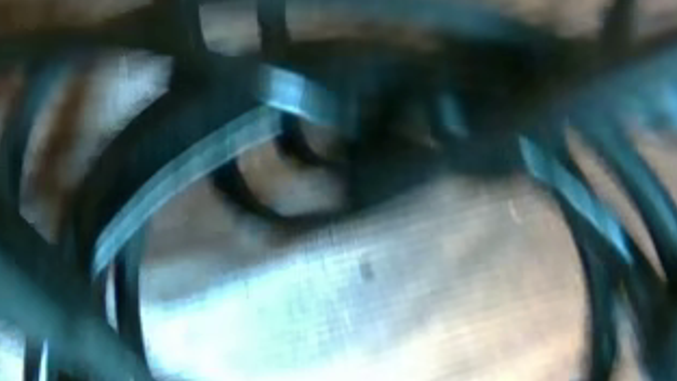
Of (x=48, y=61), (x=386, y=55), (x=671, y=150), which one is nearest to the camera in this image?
(x=48, y=61)

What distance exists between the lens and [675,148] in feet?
0.568

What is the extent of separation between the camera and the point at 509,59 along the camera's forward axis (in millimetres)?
141

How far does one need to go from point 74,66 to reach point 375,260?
0.078m

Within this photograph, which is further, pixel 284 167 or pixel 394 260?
pixel 394 260

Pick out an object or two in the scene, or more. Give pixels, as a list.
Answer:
- cables (245, 130)

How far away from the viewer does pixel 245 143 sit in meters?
0.127

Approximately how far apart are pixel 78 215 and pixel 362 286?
6.6 cm

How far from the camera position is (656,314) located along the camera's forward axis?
8.8 cm

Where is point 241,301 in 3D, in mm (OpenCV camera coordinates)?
(-21, 24, 147)

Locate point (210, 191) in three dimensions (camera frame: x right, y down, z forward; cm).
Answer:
(-2.4, 0.0, 13.0)

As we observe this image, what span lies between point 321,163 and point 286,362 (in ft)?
0.174

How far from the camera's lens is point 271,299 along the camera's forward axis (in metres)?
0.150

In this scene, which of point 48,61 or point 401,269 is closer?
point 48,61

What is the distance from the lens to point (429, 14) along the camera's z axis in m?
0.129

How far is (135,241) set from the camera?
0.422ft

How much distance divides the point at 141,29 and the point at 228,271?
0.176ft

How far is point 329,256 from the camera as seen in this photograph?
0.150 meters
